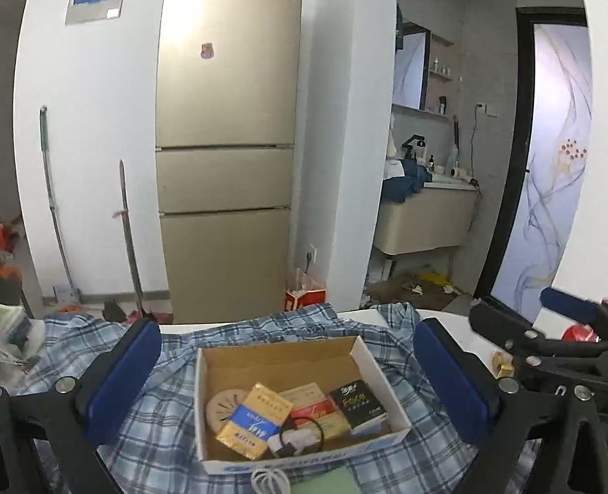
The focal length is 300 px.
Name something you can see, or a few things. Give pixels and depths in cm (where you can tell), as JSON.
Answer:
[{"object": "round slotted disc", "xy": [225, 407], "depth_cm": 32.9}, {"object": "cardboard box", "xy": [375, 368], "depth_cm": 39.3}, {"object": "black hair tie", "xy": [306, 435]}, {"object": "gold fridge", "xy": [225, 136], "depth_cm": 100.6}, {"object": "coiled white cable", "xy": [276, 491]}, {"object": "washbasin alcove", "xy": [427, 215], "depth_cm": 158.1}]

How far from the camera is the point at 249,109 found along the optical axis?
39.12 inches

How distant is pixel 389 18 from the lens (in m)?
1.073

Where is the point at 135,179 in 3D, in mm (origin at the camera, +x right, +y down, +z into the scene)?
(-873, -345, 1371)

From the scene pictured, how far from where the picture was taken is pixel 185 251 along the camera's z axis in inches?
44.38

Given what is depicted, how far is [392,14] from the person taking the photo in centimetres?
106.8

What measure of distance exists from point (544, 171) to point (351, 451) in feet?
6.375

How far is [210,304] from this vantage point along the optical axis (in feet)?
4.150

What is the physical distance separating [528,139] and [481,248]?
84.4 cm

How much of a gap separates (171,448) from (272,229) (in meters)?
1.003

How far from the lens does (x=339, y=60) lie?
1.197 meters

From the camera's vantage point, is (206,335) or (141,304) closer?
(206,335)

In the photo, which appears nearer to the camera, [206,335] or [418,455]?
[418,455]

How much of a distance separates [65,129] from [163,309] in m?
1.153

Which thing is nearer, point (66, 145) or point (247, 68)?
point (247, 68)

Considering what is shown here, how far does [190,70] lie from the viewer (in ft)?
2.811

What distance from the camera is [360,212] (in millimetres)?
1448

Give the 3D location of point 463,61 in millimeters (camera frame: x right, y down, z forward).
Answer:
(1232, -1372, 1745)
